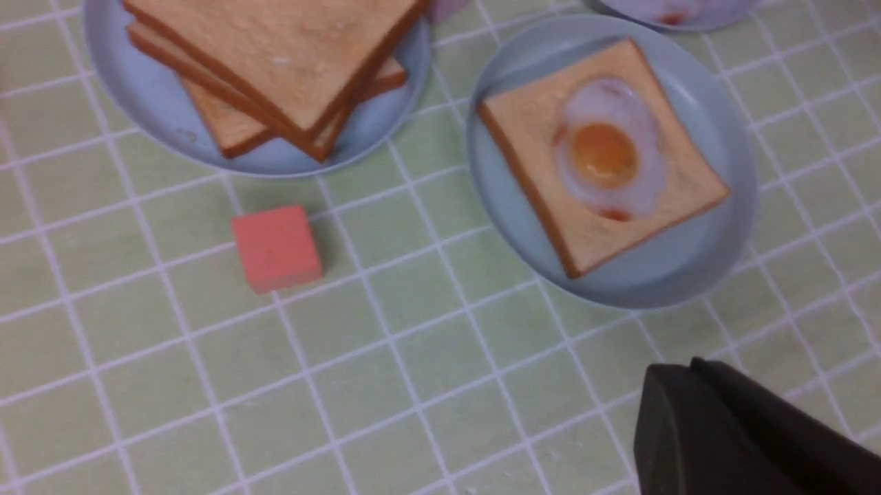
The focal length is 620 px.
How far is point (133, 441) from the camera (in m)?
0.307
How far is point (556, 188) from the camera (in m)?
0.363
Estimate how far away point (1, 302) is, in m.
0.311
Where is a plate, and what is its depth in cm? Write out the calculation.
Pixel: (659, 273)
Edges: (517, 35), (707, 288)
Size in pixels = sqrt((707 - 517)^2 + (288 - 35)^2) = 316 px
Real size ≈ 19.2 cm
Distance = focal length * real size / size in pixels = 620 * 19.2 / 316 = 37.7 cm
